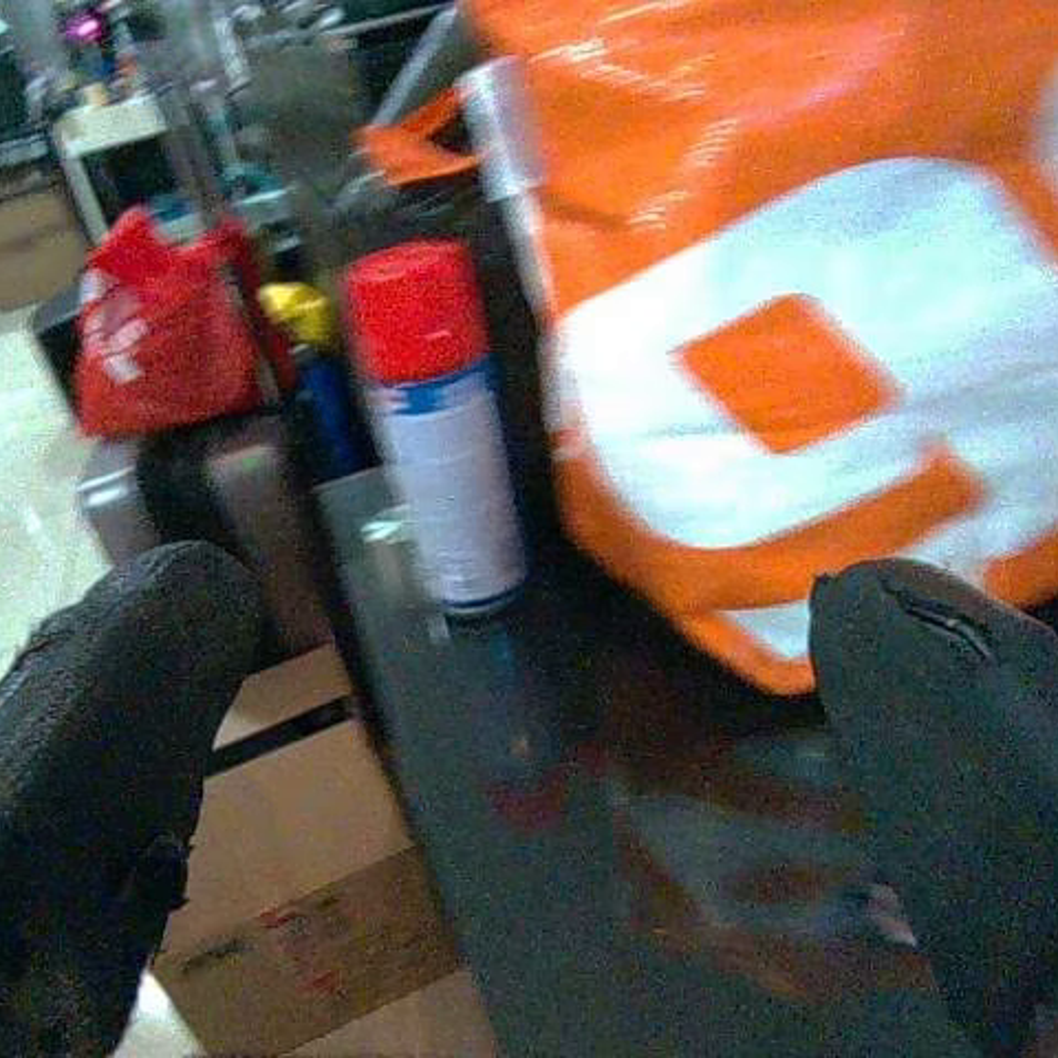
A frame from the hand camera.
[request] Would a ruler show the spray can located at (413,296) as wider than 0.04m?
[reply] yes
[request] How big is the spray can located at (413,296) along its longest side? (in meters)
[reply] My estimate is 0.184m.
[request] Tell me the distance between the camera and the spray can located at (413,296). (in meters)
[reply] Around 0.366m.
